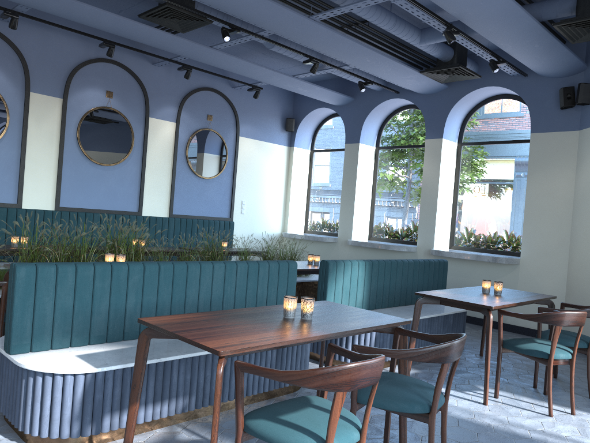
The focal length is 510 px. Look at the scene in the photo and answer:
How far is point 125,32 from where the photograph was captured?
619 cm

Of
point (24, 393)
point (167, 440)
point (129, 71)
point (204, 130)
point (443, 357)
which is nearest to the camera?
point (443, 357)

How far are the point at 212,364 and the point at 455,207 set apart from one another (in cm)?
580

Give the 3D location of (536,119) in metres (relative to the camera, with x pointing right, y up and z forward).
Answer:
(3.21, 1.36, 6.80)

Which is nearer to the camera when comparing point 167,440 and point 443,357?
point 443,357

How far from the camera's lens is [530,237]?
22.2 feet

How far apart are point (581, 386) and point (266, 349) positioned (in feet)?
11.7

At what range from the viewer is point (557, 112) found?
662 centimetres

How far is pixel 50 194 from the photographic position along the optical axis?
6.96m

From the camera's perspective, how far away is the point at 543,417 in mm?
3743

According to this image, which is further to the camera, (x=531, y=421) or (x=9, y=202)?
(x=9, y=202)

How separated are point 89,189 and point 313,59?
3.67 meters

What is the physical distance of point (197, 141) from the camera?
855 centimetres

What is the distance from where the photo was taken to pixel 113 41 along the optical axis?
6.89 m

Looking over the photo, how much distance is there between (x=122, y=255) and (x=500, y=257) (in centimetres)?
483

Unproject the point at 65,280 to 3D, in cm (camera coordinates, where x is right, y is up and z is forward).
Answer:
(-133, -34, 297)

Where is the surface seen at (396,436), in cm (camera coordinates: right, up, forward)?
(64, -135, 322)

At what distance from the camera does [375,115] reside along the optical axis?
8.87 meters

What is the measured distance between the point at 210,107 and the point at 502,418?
6.73 m

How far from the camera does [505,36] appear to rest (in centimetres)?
536

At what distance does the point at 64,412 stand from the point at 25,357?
391mm

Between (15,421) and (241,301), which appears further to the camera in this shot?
(241,301)

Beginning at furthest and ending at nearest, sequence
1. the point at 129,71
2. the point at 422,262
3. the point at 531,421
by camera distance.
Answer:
the point at 129,71, the point at 422,262, the point at 531,421
